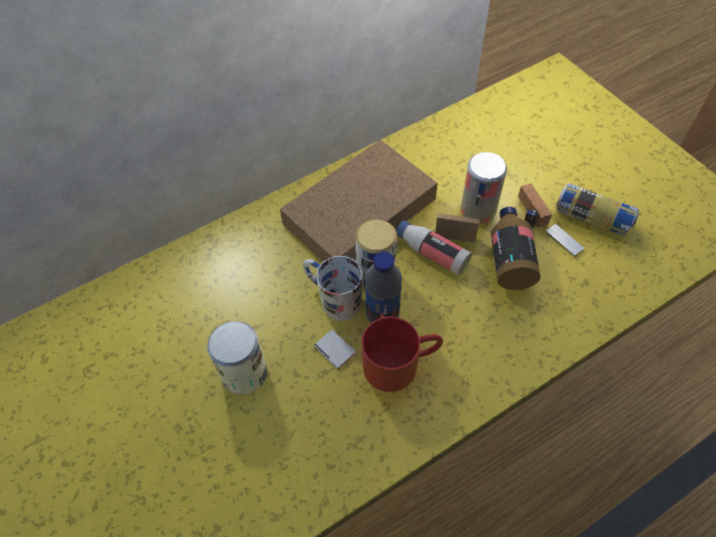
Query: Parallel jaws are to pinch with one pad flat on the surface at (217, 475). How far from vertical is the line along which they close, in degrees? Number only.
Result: 0
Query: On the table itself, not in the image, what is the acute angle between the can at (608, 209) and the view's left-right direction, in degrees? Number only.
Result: 29
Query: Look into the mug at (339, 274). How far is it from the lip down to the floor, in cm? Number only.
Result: 9
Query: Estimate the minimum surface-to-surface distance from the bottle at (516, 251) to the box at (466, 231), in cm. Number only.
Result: 2
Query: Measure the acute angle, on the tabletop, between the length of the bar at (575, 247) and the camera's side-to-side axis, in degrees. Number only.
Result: 53
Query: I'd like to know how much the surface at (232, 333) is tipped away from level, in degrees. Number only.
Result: 0
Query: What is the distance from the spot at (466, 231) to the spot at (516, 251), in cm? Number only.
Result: 11
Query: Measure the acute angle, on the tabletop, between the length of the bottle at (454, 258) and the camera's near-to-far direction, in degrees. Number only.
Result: 52
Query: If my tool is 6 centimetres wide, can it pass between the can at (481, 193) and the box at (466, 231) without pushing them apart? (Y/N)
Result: N
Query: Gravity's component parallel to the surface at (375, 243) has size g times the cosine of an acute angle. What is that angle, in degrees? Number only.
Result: 89
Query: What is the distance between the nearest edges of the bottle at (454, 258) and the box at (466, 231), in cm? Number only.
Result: 1
